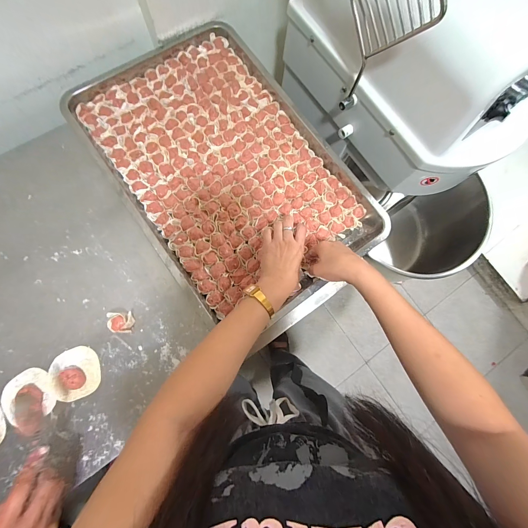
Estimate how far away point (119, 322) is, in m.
0.438
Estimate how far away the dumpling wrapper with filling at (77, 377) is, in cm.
43.6
